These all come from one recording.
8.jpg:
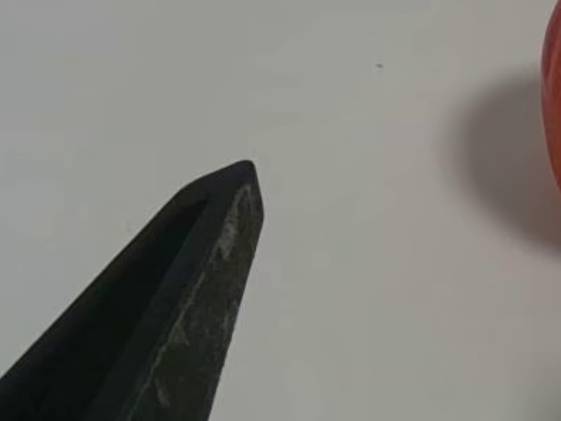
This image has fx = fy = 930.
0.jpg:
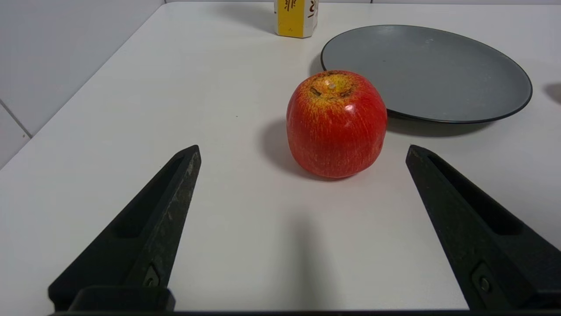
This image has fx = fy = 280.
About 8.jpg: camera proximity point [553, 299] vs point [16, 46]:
point [553, 299]
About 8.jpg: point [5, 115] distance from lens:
30cm
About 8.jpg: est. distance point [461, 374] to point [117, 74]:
16cm
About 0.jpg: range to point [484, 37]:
43cm
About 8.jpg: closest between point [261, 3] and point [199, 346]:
point [199, 346]
